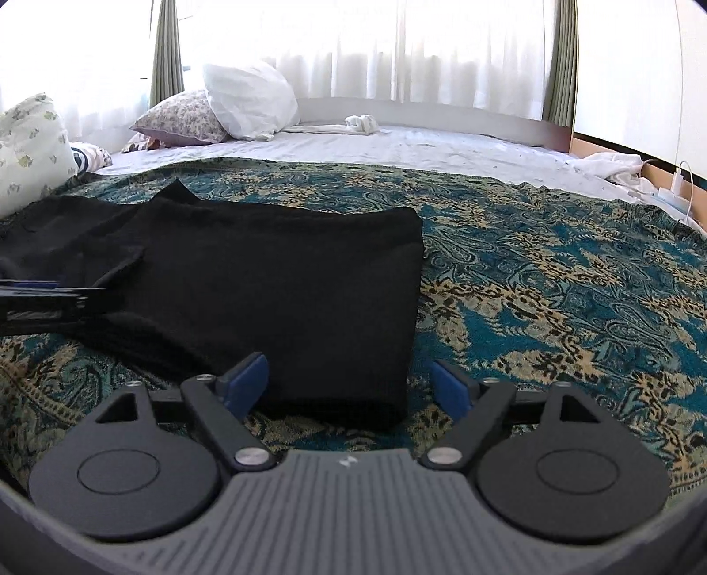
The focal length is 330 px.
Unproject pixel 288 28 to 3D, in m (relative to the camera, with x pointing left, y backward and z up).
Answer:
(0.336, -1.390, 1.377)

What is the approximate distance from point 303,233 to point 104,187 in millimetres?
615

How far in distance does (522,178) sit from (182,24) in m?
2.08

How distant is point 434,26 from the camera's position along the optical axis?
50.99 inches

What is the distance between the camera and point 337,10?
1312mm

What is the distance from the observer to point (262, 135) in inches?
41.34

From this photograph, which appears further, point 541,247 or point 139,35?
point 139,35

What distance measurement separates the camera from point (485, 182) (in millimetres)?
572

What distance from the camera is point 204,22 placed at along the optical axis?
4.485 feet

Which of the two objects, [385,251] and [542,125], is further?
[542,125]

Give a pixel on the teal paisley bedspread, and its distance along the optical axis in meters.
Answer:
(552, 287), 0.247 meters

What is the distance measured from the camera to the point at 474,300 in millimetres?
234

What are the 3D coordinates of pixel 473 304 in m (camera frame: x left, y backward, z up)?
(-0.090, -0.229, -0.017)

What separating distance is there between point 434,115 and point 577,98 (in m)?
0.80

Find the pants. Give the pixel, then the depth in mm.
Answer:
(283,287), 203 mm

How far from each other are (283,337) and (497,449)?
12.7 centimetres

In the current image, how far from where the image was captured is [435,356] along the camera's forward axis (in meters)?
0.18

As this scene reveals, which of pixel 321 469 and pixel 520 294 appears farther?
pixel 520 294

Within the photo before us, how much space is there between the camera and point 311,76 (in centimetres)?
152.0
